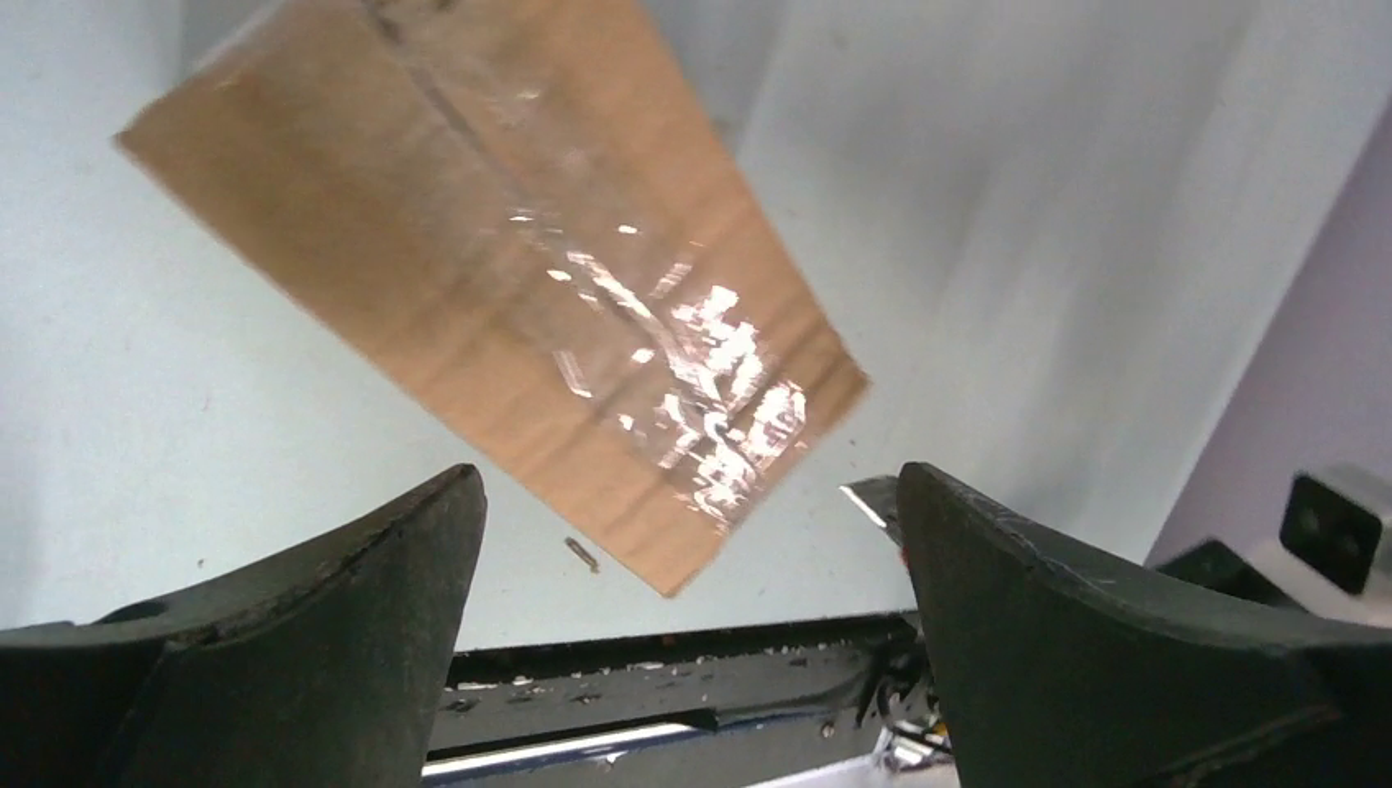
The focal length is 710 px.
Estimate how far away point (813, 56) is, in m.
0.31
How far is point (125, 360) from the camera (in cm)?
23.3
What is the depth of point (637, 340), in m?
0.18
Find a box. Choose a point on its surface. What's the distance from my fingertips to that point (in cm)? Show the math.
Where the fingertips would meet: at (689, 480), depth ~ 14.9 cm
Box: at (447, 156), depth ~ 14.6 cm
Forward = object depth - fingertip depth = 14.6 - 14.9 = -0.3 cm
Right of the fingertips ~ -5.0 cm
Down from the fingertips ~ -6.7 cm
Straight-line distance = sqrt(forward**2 + right**2 + down**2) = sqrt((-0.3)**2 + (-5.0)**2 + (-6.7)**2) = 8.4 cm
